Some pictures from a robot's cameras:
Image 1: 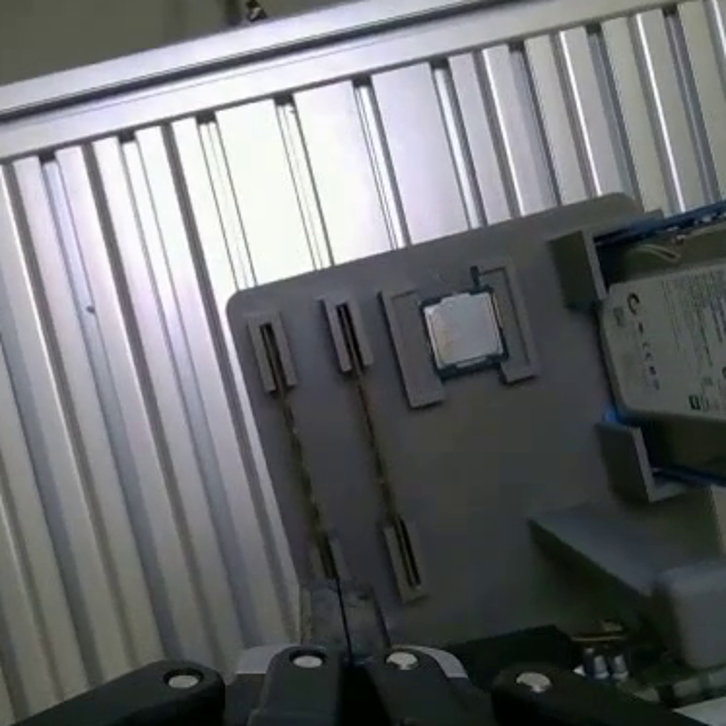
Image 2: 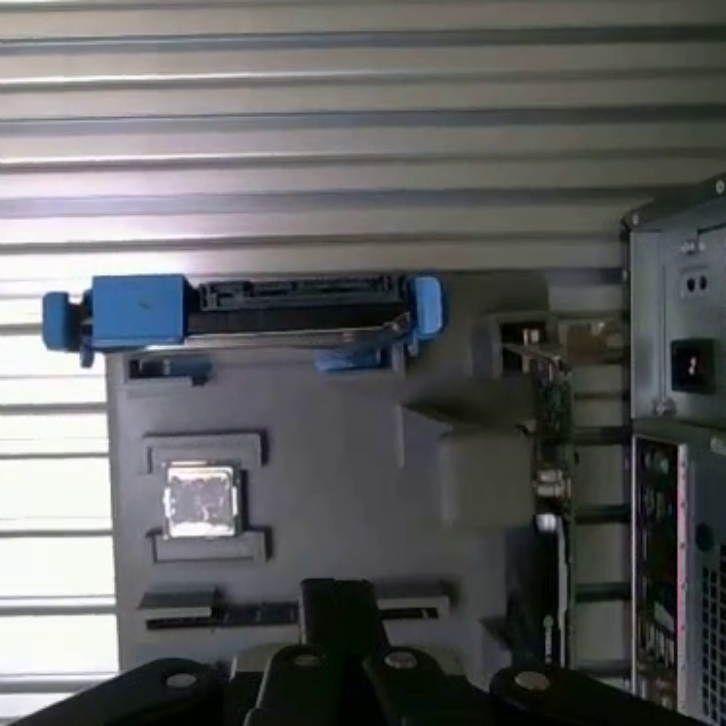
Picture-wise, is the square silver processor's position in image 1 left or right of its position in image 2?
right
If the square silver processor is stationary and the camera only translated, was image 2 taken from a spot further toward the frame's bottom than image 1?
no
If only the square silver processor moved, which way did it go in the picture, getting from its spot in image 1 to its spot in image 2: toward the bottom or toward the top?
toward the bottom
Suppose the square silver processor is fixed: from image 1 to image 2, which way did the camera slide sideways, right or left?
right
